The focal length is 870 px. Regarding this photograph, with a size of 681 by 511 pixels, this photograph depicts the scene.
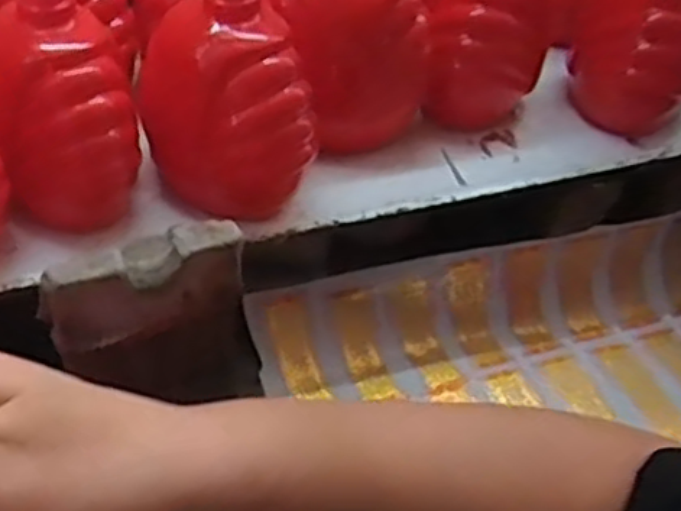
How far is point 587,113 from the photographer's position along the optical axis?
72.3 centimetres

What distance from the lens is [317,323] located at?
26.37 inches

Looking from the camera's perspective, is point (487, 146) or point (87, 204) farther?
point (487, 146)

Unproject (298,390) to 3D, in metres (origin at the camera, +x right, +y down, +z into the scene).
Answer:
(-0.032, 0.101, 0.654)

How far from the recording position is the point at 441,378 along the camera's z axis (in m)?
0.677

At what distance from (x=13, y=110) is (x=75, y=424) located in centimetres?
31.8

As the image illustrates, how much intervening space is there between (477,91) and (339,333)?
20.6 cm

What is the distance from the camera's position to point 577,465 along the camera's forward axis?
0.365 meters

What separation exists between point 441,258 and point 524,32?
0.561ft

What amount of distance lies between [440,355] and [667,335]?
0.630 ft

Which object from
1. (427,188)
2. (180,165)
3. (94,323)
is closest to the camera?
(94,323)

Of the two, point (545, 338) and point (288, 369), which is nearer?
point (288, 369)

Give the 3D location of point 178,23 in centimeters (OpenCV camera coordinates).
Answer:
(-9.8, -14.0, 52.5)

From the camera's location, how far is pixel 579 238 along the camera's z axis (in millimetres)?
720

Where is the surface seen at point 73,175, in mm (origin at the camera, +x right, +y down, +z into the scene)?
(-163, -49, 519)

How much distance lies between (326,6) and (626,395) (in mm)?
370

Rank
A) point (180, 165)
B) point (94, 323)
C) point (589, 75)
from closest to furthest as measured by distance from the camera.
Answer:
point (94, 323) → point (180, 165) → point (589, 75)

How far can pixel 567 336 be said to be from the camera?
73.4 centimetres

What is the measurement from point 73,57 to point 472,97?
311mm

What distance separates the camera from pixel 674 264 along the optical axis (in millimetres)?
763

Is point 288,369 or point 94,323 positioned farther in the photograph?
point 288,369

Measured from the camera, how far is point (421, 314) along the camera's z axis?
2.267ft

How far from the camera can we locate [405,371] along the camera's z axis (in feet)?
2.212
